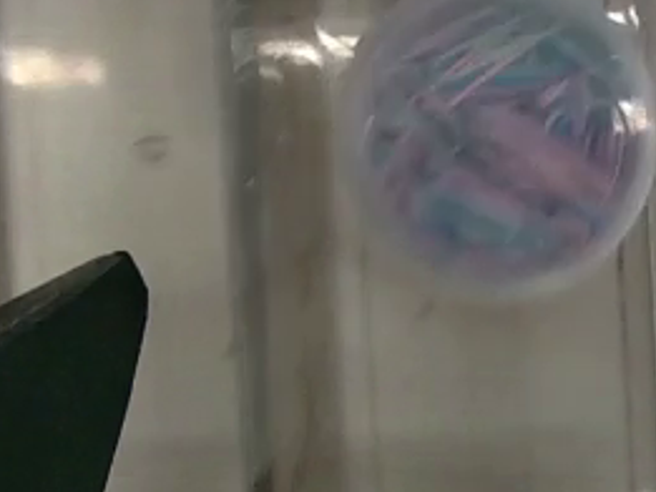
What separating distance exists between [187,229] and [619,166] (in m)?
0.11

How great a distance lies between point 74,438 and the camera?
13.1 centimetres

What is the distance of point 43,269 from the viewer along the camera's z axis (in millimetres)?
251

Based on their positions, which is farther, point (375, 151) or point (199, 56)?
point (199, 56)

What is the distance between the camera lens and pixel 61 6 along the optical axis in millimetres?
245

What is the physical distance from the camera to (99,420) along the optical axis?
0.457 feet

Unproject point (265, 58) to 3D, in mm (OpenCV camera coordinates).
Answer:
(-15, -45, 237)

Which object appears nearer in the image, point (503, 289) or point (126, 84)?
point (503, 289)

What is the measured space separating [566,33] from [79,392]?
10.4 cm

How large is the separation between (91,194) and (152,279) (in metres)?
0.03

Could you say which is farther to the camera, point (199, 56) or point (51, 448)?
point (199, 56)

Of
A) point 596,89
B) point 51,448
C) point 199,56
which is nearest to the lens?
point 51,448

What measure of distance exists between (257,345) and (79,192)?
56mm

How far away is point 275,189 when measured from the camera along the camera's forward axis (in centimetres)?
24.0

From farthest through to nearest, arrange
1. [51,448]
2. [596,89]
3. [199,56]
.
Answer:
[199,56] > [596,89] > [51,448]

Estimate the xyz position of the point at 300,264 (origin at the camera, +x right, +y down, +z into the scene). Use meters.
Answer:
(-0.006, 0.004, 0.241)

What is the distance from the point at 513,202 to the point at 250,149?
80 mm

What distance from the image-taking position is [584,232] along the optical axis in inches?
6.99

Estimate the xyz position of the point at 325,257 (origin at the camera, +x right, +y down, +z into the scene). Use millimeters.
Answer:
(0, 2, 240)

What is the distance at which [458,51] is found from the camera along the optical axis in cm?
18.4

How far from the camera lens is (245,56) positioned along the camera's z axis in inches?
9.38

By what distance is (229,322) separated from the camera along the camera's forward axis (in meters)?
0.24

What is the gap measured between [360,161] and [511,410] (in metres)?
0.08
